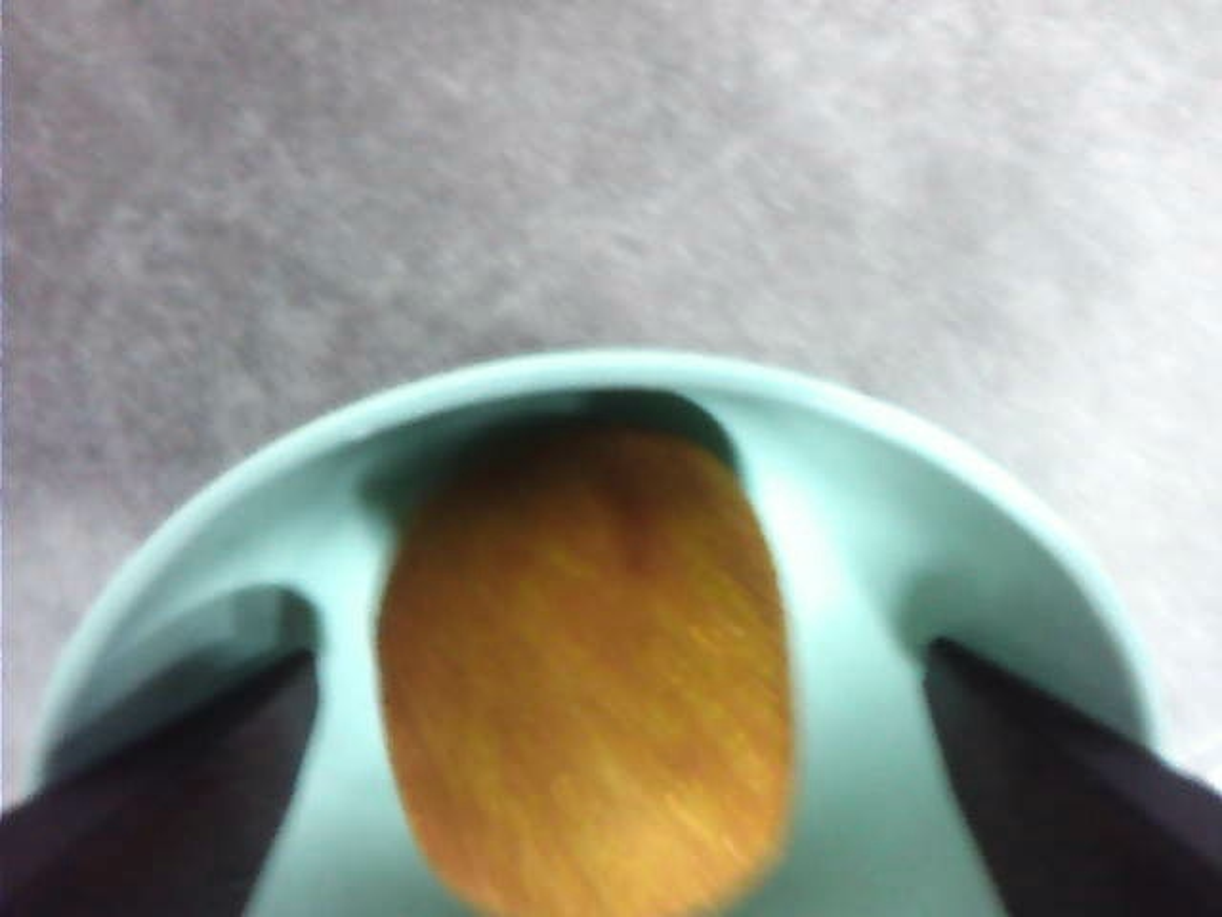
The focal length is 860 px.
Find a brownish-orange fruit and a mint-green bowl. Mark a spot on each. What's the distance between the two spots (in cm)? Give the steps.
Brownish-orange fruit: pixel (583, 625), depth ≈ 9.9 cm
Mint-green bowl: pixel (905, 543), depth ≈ 11.9 cm
Gap across the image ≈ 4.4 cm
Depth gap = 11.9 − 9.9 = 2.0 cm
Distance = √(gap across the image² + depth gap²) = √(4.4² + 2.0²) = 4.8 cm
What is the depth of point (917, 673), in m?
0.129
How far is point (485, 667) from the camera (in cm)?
9.9
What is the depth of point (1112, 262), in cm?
13.2
